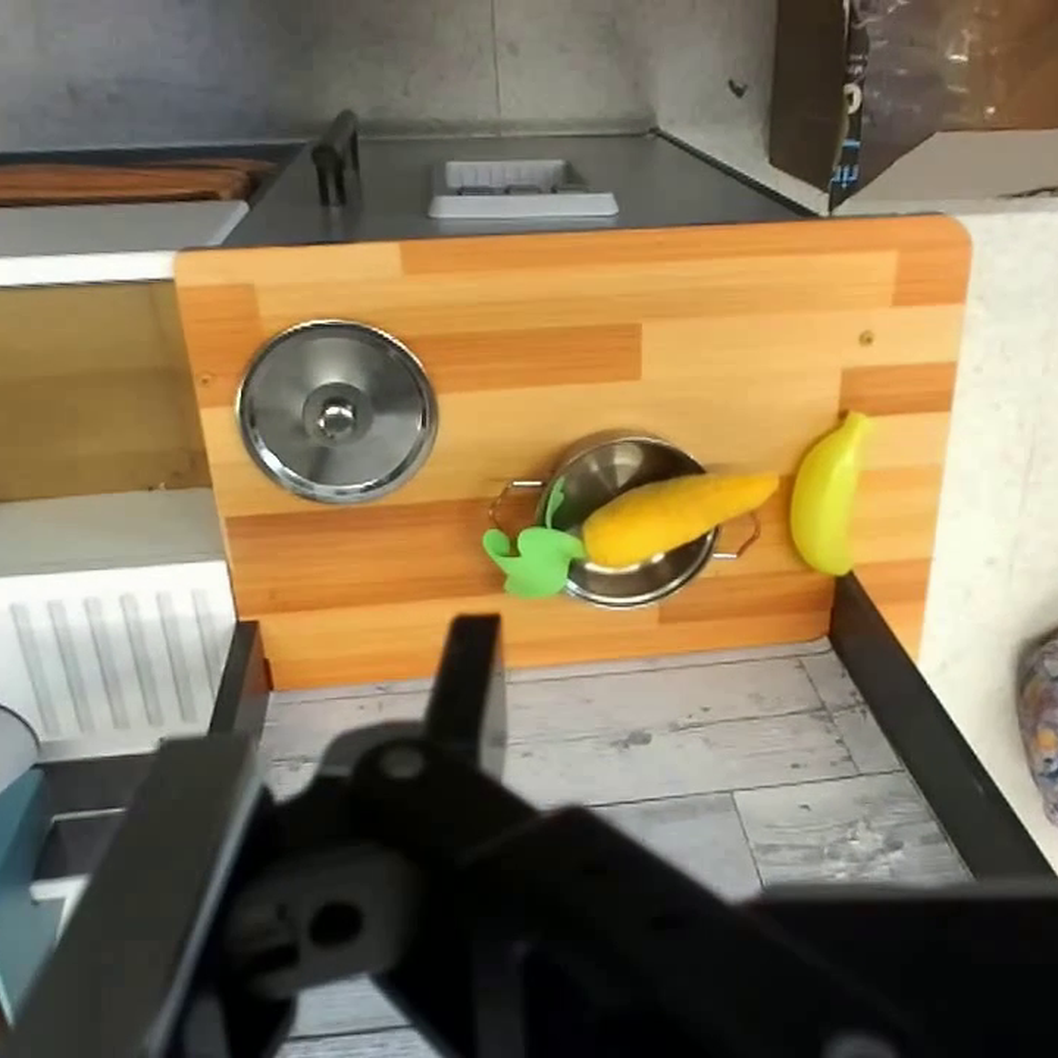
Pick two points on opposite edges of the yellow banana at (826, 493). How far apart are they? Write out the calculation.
Physical size ~ 7.9 cm
Edges: (817, 568), (835, 430)
Apparent size = sqrt((835 - 817)**2 + (568 - 430)**2) = 139 px
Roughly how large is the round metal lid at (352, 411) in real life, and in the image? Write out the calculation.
Physical size ~ 9.8 cm
Edges: (237, 411), (437, 411)
Apparent size = 437 - 237 = 200 px
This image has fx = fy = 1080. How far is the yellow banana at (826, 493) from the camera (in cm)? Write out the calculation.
Distance from the camera = focal length * physical size / apparent size = 1080 * 7.9 / 139 = 61.4 cm
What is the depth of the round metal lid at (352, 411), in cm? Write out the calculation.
Distance from the camera = focal length * physical size / apparent size = 1080 * 9.8 / 200 = 52.9 cm
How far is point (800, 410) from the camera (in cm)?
58.4
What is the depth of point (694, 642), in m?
0.632
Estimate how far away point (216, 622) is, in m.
0.614
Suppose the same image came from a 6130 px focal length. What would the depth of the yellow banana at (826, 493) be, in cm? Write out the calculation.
Distance from the camera = focal length * physical size / apparent size = 6130 * 7.9 / 139 = 348.4 cm
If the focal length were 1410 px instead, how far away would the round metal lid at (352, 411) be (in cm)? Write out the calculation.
Distance from the camera = focal length * physical size / apparent size = 1410 * 9.8 / 200 = 69.1 cm
